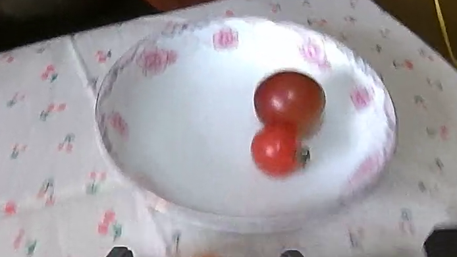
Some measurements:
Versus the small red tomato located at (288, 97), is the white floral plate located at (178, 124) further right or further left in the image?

left

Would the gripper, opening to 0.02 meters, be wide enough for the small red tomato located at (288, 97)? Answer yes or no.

No

